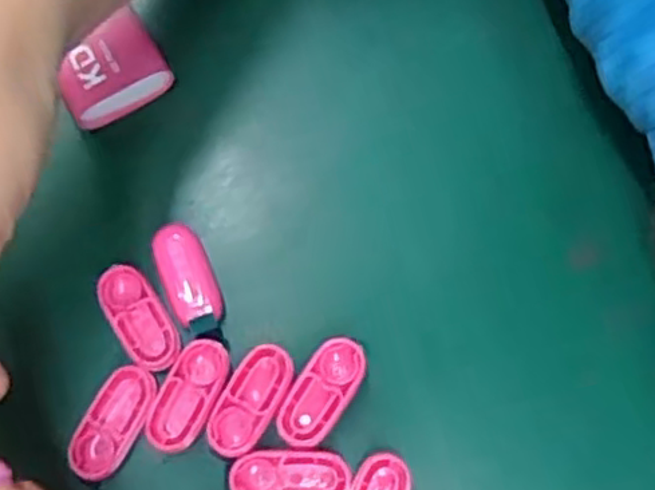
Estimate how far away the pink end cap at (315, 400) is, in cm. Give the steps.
Endpoints: (355, 341), (286, 446)
Physical span: about 3.7 cm
Span in the image = sqrt((355 - 286)^2 + (446 - 341)^2) = 126 px
Focal length: about 820 px
Depth = focal length * physical span / span in the image = 820 * 3.7 / 126 = 24.1 cm
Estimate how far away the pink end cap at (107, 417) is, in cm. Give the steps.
Endpoints: (146, 370), (79, 479)
Physical span: about 3.7 cm
Span in the image = sqrt((146 - 79)^2 + (479 - 370)^2) = 128 px
Depth = focal length * physical span / span in the image = 820 * 3.7 / 128 = 23.7 cm
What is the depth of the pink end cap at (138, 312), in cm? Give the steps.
Endpoints: (109, 267), (167, 369)
Physical span: about 3.5 cm
Span in the image = sqrt((167 - 109)^2 + (369 - 267)^2) = 117 px
Depth = focal length * physical span / span in the image = 820 * 3.5 / 117 = 24.5 cm
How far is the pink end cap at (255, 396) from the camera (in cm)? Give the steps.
Endpoints: (281, 347), (221, 458)
Physical span: about 3.6 cm
Span in the image = sqrt((281 - 221)^2 + (458 - 347)^2) = 126 px
Depth = focal length * physical span / span in the image = 820 * 3.6 / 126 = 23.4 cm
